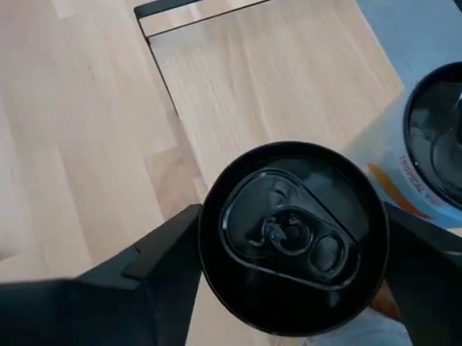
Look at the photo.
(1) remaining gripper advance to the can at pixel (459, 155)?
Solution: 0.6 centimeters
(2) For the hand to aim right at the can at pixel (459, 155), up or down according to its camera?
(A) up
(B) down
Solution: A
(3) You're trying to reach the can at pixel (459, 155). Move left or right?
(A) left
(B) right
Solution: B
